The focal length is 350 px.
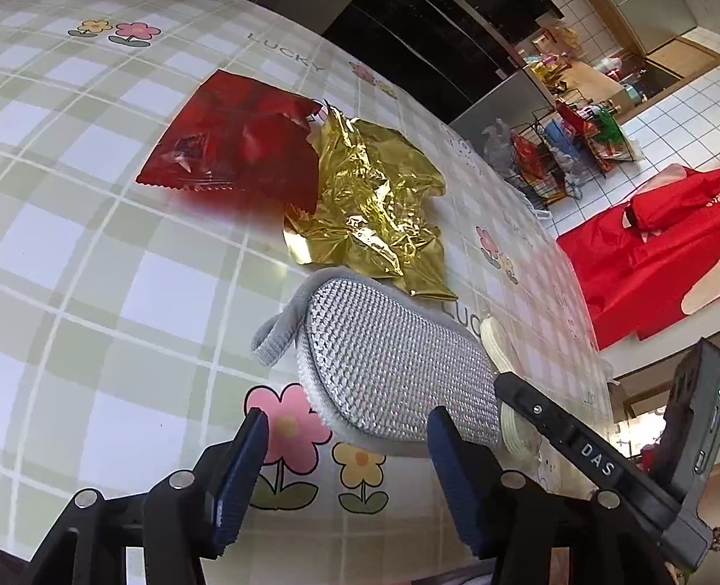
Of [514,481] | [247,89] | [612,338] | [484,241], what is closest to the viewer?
[514,481]

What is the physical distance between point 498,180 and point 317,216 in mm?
520

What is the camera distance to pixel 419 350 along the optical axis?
183mm

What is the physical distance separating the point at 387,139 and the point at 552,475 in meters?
0.34

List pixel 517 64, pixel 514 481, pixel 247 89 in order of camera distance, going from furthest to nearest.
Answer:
pixel 517 64 → pixel 247 89 → pixel 514 481

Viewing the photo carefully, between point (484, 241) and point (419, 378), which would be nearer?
point (419, 378)

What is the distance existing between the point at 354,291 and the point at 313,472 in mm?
88

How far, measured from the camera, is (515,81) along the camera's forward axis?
1.55 metres

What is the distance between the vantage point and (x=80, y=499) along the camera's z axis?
2.05 inches

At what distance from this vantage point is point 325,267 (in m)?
0.18

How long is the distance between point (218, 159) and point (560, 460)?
0.40 meters

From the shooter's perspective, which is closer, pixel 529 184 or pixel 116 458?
pixel 116 458

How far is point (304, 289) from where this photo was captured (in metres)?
0.15

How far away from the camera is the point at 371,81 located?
41.2 centimetres

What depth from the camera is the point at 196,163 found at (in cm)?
13.6

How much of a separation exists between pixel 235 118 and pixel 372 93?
295mm

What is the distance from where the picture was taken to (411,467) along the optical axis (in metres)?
0.16

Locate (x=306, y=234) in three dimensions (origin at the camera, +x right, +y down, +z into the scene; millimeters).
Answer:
(-27, -30, 174)

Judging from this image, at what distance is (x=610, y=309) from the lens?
0.75m

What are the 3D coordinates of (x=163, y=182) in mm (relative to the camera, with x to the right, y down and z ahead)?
(-84, -50, 128)

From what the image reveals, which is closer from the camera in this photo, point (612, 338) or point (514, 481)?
point (514, 481)

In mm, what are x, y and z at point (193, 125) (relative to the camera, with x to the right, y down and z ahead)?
(-82, -86, 145)
